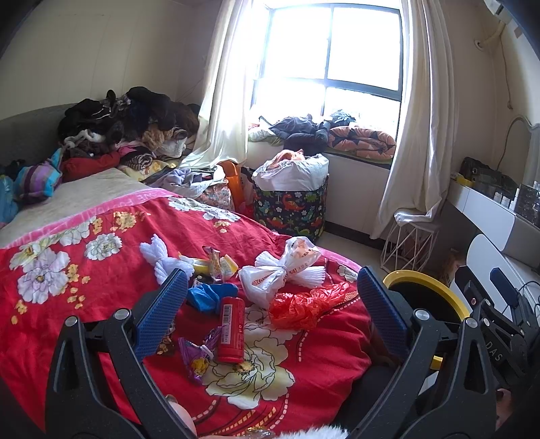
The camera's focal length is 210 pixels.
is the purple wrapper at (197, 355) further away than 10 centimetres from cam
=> yes
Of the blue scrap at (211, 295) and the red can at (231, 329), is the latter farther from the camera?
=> no
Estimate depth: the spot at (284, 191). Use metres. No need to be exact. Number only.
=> 1.27
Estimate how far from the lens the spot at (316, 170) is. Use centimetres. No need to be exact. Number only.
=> 128
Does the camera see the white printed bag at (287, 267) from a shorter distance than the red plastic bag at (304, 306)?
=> no
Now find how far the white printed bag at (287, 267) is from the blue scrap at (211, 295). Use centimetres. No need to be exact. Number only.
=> 14
